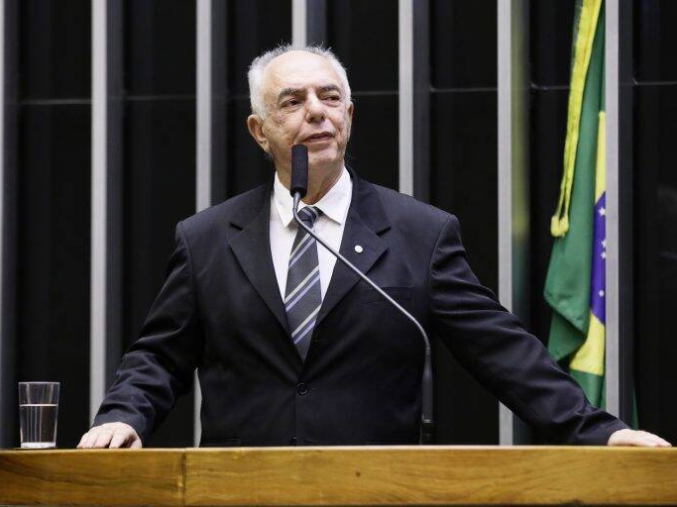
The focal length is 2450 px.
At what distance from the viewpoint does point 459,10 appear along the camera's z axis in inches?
447

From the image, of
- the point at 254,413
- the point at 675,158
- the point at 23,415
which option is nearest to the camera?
the point at 23,415

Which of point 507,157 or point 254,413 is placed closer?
point 254,413

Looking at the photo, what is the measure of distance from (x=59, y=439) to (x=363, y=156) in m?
2.04

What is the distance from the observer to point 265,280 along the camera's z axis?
5525mm

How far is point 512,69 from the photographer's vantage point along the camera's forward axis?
11.0 m

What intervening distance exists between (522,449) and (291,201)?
95.6 inches

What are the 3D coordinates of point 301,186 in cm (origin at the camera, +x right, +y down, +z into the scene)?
(-7, -13, 492)

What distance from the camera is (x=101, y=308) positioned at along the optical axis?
11.5 metres

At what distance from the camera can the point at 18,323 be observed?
11.9 meters

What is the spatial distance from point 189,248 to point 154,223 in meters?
5.94

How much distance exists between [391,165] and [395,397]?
19.6 ft

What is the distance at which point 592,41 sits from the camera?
10852 millimetres

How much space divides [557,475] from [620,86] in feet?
24.5

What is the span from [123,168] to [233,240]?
241 inches

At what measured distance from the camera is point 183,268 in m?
5.75

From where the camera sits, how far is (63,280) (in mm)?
11876

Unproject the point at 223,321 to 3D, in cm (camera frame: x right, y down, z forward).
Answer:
(-26, 15, 556)

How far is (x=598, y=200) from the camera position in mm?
10699

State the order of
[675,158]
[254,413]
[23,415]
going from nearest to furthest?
[23,415], [254,413], [675,158]

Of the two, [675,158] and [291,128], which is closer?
[291,128]

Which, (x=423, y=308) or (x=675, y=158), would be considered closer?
(x=423, y=308)

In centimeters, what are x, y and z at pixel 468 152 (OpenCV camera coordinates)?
(60, -47, 1123)
